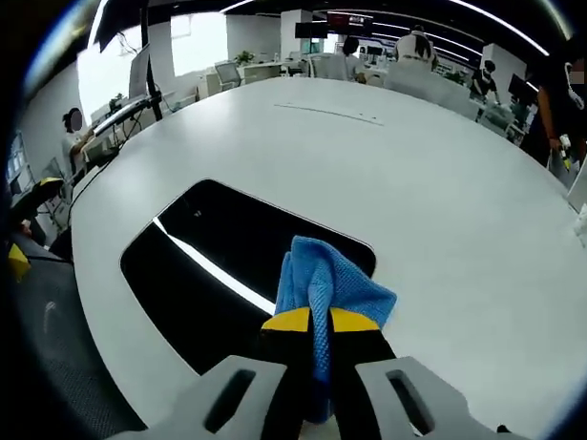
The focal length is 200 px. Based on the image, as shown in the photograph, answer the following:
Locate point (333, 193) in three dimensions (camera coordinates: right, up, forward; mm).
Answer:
(44, 29, 214)

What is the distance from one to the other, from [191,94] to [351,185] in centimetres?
532.6

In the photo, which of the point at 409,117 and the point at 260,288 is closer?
the point at 260,288

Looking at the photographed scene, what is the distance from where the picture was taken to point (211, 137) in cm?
35.2

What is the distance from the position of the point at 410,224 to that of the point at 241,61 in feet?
15.261

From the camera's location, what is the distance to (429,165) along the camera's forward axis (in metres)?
0.253

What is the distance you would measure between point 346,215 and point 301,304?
4.15 inches

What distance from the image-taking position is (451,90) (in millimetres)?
601

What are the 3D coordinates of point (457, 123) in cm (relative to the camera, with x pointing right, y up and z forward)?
(57.2, 34.4, 46.5)

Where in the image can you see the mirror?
(202, 275)

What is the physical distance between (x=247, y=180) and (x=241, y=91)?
719 mm

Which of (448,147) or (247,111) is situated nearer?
(448,147)

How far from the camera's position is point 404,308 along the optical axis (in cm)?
12.2

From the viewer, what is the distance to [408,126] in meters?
0.373

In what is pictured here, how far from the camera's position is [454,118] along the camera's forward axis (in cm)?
50.9

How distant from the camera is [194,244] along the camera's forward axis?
170mm

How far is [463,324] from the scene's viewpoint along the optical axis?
0.101 meters

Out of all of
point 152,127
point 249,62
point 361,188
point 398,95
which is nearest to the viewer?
point 361,188

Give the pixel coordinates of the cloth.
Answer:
[325,288]
